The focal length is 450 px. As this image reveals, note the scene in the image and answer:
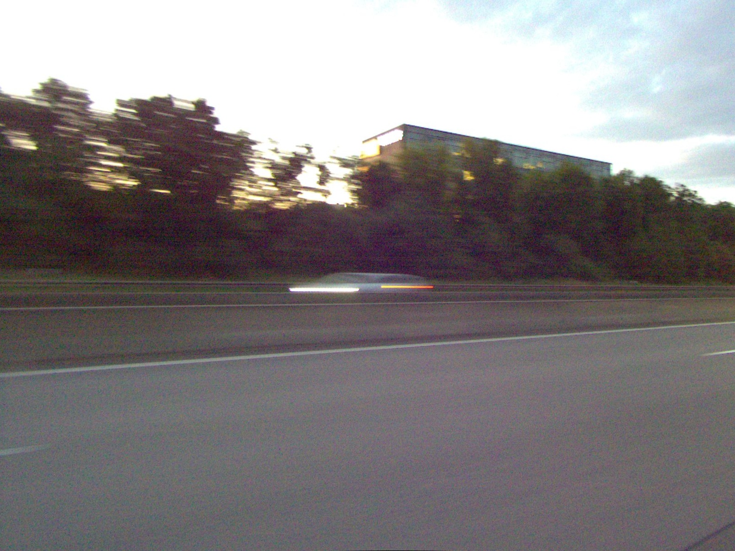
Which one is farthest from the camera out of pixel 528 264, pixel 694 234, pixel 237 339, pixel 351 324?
pixel 694 234

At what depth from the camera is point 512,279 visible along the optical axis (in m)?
46.8

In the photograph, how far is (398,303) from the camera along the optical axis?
496 inches

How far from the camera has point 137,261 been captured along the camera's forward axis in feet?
103

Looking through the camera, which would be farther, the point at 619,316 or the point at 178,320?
the point at 619,316

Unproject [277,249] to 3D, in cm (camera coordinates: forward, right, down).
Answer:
(3664, -706, -201)

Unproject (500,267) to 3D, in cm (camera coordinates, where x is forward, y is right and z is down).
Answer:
(4509, 1353, -84)

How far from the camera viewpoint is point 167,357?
8047 millimetres

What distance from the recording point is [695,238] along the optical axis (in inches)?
2549

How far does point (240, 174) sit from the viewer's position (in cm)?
3222

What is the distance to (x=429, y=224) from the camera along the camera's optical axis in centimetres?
4108

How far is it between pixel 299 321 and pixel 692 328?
40.8 feet

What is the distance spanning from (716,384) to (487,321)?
5.75 m

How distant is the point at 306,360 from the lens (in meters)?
7.91

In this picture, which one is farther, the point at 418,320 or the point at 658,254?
the point at 658,254

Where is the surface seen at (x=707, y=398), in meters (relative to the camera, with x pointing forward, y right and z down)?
(5.46, 4.33, 1.51)

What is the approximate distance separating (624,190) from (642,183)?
593cm

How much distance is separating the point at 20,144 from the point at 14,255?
11510 mm

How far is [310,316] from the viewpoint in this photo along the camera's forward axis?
9505mm

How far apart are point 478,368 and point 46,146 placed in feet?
106

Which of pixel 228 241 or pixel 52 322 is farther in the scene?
pixel 228 241

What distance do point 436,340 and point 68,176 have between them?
29406 mm

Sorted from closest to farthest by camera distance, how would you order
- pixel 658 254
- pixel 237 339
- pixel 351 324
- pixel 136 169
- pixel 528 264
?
pixel 237 339 < pixel 351 324 < pixel 136 169 < pixel 528 264 < pixel 658 254
